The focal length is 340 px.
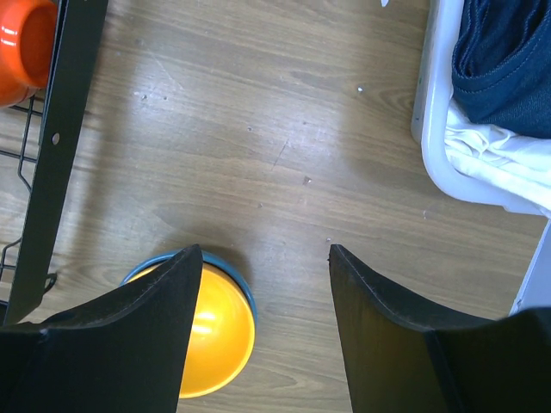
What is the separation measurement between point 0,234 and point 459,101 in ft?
1.22

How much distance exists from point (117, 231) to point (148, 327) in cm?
23.8

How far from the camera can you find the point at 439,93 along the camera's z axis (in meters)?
0.19

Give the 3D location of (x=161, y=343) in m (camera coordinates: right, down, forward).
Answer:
(-0.034, 0.039, 0.097)

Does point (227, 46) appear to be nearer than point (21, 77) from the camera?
No

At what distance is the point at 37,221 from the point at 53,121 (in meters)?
0.07

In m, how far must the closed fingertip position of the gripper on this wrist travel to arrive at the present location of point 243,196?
0.16

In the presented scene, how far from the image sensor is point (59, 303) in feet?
1.01

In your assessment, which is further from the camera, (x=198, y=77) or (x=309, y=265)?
(x=309, y=265)

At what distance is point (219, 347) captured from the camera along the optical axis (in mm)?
285

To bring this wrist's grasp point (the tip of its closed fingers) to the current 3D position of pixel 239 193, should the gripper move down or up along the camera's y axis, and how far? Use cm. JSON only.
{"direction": "up", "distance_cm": 3.3}

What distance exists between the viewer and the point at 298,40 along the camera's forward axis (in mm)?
280

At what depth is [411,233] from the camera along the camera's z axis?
0.32 metres

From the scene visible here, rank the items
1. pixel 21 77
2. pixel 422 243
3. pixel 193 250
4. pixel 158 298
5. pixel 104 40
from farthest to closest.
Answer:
pixel 422 243
pixel 104 40
pixel 21 77
pixel 193 250
pixel 158 298

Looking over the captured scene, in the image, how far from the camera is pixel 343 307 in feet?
0.38

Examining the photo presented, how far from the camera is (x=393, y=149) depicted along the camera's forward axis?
0.30 m

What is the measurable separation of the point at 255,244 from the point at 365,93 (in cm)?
16.6

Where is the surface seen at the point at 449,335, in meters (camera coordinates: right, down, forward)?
(0.024, 0.017, 0.046)

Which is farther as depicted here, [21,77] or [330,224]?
[330,224]

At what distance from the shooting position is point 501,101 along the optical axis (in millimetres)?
195

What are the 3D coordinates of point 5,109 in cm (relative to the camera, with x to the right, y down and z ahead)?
(-22.1, -8.0, 27.1)

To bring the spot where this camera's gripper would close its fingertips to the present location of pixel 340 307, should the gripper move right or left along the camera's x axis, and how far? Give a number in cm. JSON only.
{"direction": "right", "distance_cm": 2.9}

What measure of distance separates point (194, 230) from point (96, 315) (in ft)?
0.76

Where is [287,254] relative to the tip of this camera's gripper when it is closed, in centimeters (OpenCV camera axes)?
(1.5, 2.3, 16.7)

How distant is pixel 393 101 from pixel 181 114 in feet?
0.60

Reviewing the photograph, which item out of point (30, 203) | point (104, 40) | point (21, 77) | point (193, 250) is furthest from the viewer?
point (104, 40)

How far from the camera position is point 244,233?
309 millimetres
